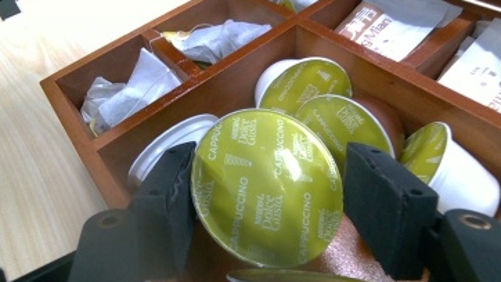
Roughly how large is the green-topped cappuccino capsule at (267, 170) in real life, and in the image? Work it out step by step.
Physical span ≈ 4.3 cm
Opposite edges: (267, 111), (267, 266)
Span in the image = 266 - 111 = 155 px
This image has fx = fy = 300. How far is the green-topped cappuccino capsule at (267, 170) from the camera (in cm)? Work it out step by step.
Depth = focal length · physical span / span in the image = 300 · 4.3 / 155 = 8.3 cm
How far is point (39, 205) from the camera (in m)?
0.179
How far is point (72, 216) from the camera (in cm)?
17.2
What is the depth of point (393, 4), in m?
0.170
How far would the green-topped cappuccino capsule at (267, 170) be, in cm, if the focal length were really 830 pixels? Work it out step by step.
Depth = focal length · physical span / span in the image = 830 · 4.3 / 155 = 23.0 cm
